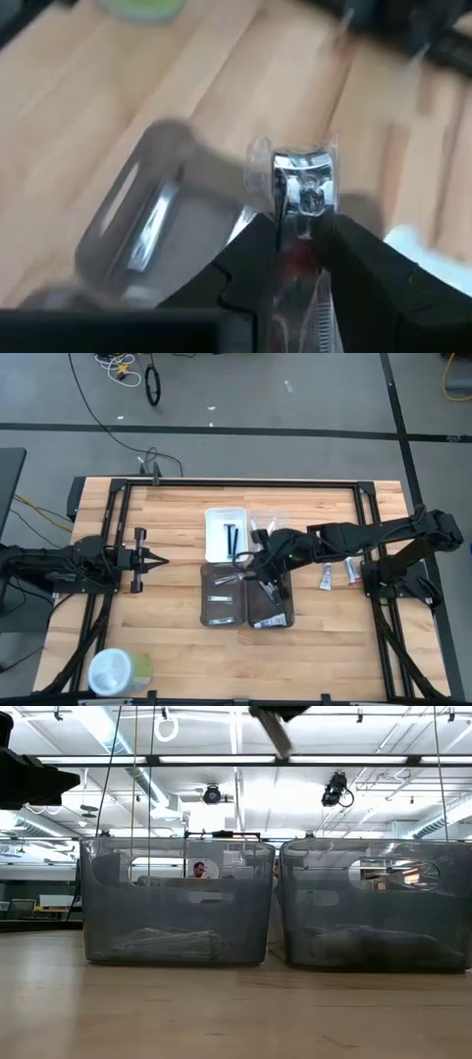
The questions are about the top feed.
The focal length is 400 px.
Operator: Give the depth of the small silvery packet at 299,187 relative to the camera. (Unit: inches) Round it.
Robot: Estimated at 4 inches.
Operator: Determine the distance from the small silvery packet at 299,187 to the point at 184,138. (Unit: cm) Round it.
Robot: Roughly 24 centimeters in a straight line.
